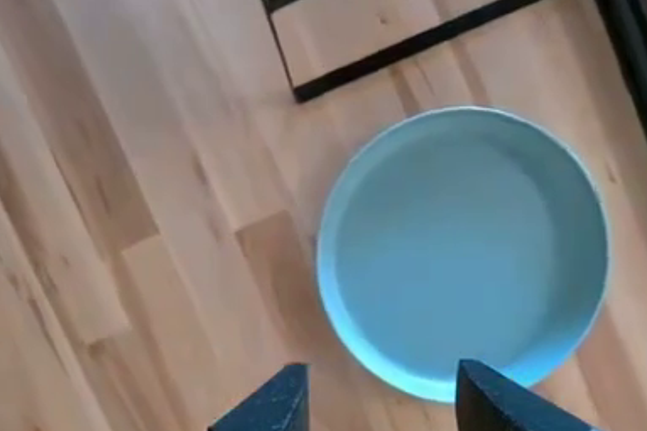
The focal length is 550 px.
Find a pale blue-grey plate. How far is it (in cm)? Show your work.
Pixel: (465, 237)
Opposite edges: (318, 281), (606, 222)
Apparent span = √((606 - 318)² + (281 - 222)²) = 294 px
True span ≈ 18.7 cm
Distance = focal length · true span / apparent span = 550 · 18.7 / 294 = 35.0 cm
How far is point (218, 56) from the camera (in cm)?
35.4
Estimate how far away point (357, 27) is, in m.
0.354
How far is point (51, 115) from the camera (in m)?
0.356
